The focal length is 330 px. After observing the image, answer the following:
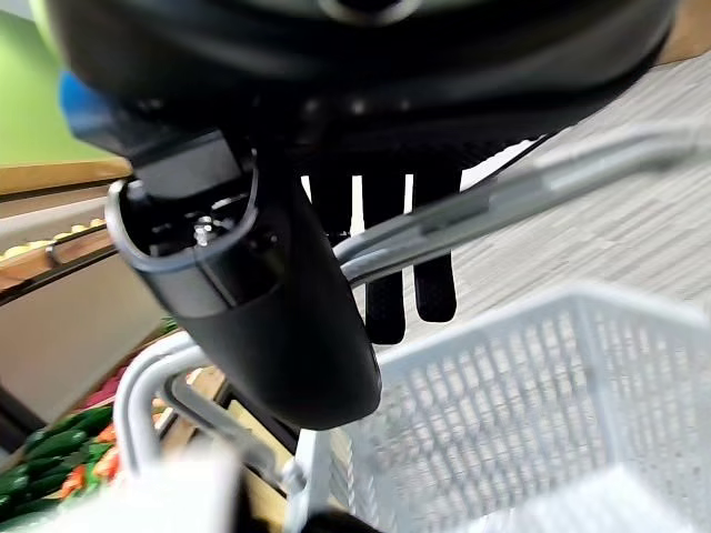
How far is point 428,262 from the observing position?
0.429 ft

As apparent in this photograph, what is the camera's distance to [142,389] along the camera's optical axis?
0.332ft

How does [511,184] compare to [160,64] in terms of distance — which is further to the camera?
[511,184]

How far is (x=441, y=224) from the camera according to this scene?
9.3cm

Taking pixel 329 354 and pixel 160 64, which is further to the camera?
pixel 329 354

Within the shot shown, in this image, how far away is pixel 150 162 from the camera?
5.5cm

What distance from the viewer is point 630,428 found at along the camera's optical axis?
28.0 cm

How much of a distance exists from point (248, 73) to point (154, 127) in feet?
0.06

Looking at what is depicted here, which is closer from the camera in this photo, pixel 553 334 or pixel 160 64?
pixel 160 64

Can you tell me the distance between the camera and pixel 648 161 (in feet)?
0.34

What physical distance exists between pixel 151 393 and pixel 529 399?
29.5 centimetres

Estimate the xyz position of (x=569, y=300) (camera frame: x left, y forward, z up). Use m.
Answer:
(-0.177, 0.276, -0.019)

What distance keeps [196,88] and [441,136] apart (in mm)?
38

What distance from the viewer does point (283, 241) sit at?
5.7 centimetres

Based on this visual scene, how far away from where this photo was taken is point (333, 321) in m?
0.07

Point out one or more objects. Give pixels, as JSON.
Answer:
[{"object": "grey metal bar handle", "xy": [522, 194]}]

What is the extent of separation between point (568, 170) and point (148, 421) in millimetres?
158

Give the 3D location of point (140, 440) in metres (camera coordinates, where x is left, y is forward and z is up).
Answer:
(0.074, 0.117, -0.057)
